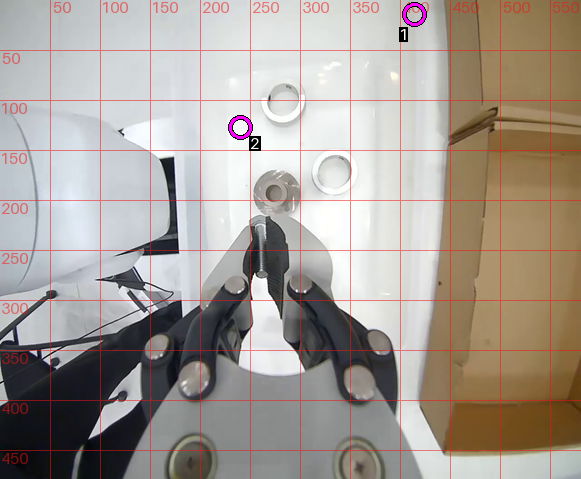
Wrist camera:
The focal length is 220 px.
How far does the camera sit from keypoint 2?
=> 0.26 metres
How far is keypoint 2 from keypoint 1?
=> 0.23 metres
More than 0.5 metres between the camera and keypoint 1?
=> No
